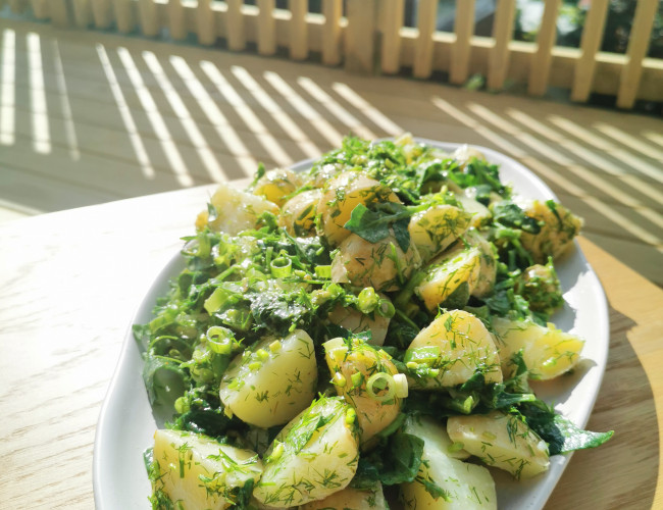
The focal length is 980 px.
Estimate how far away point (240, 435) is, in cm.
40.1
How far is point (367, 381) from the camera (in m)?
0.37
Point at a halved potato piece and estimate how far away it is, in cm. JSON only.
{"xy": [501, 443], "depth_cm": 38.0}
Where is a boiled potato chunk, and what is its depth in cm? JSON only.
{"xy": [364, 383], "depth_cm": 37.2}
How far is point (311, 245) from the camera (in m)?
0.46
